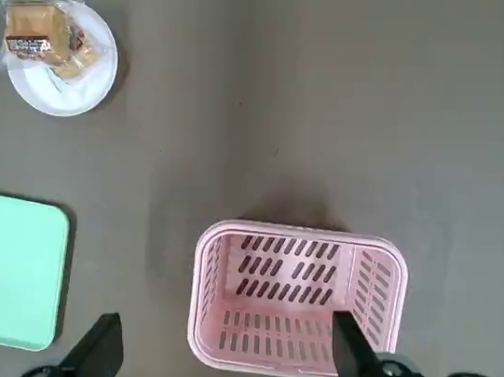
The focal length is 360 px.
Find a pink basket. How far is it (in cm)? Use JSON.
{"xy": [270, 283], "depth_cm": 62.1}
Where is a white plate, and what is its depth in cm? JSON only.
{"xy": [57, 98], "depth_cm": 59.6}
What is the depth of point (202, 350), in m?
0.48
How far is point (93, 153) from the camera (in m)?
0.61
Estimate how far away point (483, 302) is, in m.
0.61
